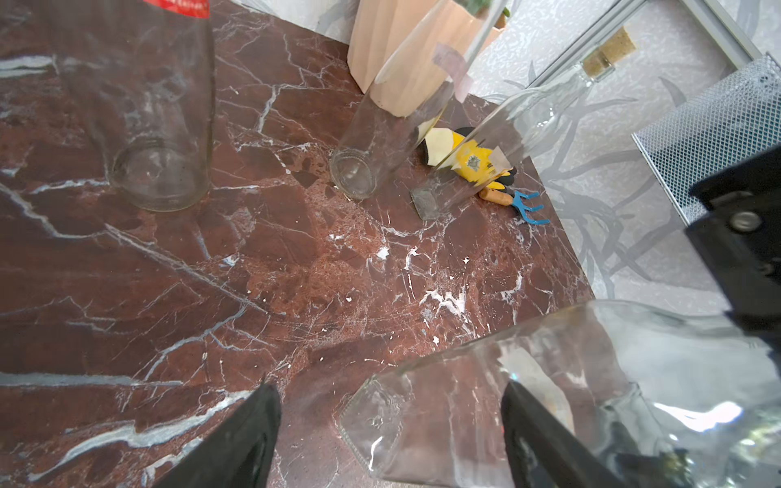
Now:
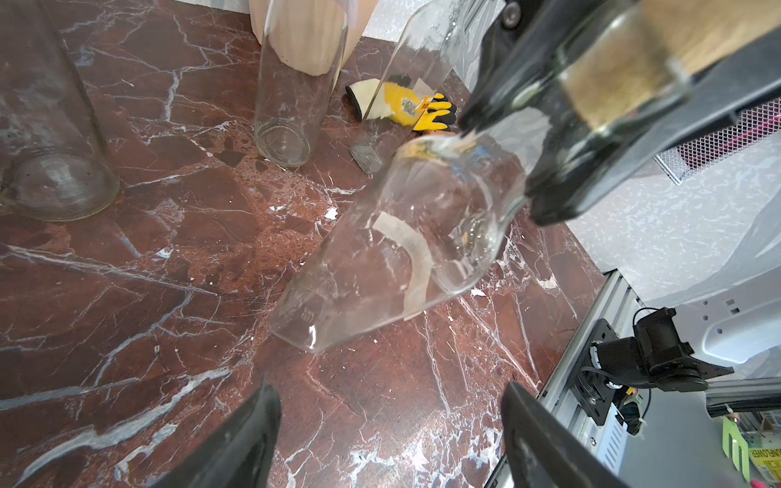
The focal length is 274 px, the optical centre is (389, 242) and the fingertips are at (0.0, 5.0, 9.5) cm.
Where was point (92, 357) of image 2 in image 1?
[148, 350]
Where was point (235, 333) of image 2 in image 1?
[275, 357]
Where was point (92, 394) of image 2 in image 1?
[141, 389]
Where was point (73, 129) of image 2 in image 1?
[183, 125]
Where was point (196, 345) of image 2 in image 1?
[239, 361]
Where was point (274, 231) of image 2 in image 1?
[329, 259]
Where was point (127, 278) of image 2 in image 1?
[194, 278]
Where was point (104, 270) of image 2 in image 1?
[177, 266]
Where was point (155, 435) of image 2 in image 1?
[185, 446]
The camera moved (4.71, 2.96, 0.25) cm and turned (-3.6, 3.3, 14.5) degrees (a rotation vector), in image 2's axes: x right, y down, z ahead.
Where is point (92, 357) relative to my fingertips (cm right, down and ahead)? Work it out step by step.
Match in image 1: (148, 350)
Lens distortion: small
With the camera's turn undone = (148, 350) rotated by (3.6, -3.3, -14.5) degrees = (161, 395)
Shift in x = 161 − 92 = 69 px
Pixels from centre = 161 − 389 = -228 px
Depth = (focal length × move right − pixels from centre × move ahead) / shift = (274 × 4.71 − (-228) × 0.25) / 69 = (1290.54 − (-57)) / 69 = 1347.54 / 69 = 19.5 cm
Right of the camera ≈ -21.2 cm
Down from the camera ≈ 7.7 cm
From the fingertips = (right, down, depth) − fingertips = (-21.2, 7.7, 19.5) − (0.0, 5.0, 9.5) = (-21.2, 2.7, 10.0) cm
Is that point where the fingertips would close? no
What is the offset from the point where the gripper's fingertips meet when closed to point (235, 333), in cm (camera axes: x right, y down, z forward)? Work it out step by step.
Match in image 1: (275, 357)
Lens distortion: small
With the camera's turn undone = (275, 357) rotated by (3.6, -3.3, -14.5) degrees = (290, 366)
Shift in x = 290 − 235 = 55 px
Pixels from centre = 290 − 389 = -99 px
Depth = (focal length × move right − pixels from centre × move ahead) / shift = (274 × 4.71 − (-99) × 0.25) / 55 = (1290.54 − (-24.75)) / 55 = 1315.29 / 55 = 23.9 cm
Right of the camera ≈ -13.5 cm
Down from the camera ≈ 7.4 cm
From the fingertips = (right, down, depth) − fingertips = (-13.5, 7.4, 23.9) − (0.0, 5.0, 9.5) = (-13.5, 2.4, 14.4) cm
Is that point where the fingertips would close? no
